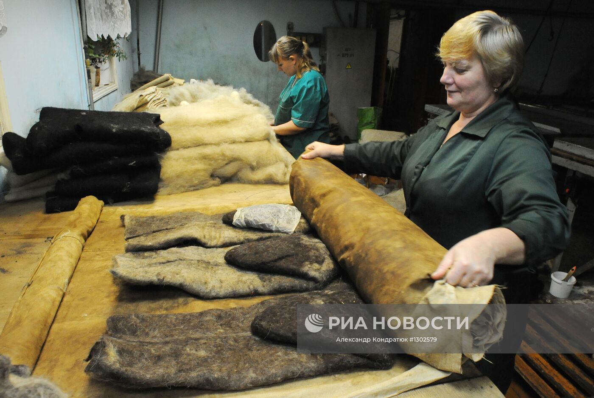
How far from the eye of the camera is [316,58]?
6.47 m

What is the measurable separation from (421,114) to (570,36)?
249cm

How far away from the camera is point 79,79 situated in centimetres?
291

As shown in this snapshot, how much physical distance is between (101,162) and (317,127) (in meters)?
1.54

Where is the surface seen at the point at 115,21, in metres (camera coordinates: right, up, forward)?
(-1.57, 1.54, 3.65)

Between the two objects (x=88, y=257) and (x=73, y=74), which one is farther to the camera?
(x=73, y=74)

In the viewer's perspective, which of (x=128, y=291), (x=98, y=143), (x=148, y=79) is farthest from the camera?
(x=148, y=79)

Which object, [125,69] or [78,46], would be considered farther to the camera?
[125,69]

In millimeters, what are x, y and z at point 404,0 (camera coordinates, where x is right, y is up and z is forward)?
(1527, 2830, 6000)

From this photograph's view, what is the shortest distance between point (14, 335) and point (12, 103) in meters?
1.38

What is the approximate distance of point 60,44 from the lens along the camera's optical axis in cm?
259

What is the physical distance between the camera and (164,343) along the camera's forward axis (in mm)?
984

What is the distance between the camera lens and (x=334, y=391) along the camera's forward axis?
0.91m

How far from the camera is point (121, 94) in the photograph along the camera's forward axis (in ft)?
14.4

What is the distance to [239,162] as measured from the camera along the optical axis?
253 cm

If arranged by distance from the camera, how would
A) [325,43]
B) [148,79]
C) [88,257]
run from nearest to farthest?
[88,257]
[148,79]
[325,43]

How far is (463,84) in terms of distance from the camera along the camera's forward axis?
1.29 metres

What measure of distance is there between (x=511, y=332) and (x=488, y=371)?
0.92 ft

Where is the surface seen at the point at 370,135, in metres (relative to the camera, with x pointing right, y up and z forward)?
(0.81, 0.70, 4.65)

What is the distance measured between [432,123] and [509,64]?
1.29 feet

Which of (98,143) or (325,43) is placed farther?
(325,43)

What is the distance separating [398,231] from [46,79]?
7.16 ft

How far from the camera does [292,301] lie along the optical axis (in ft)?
3.63
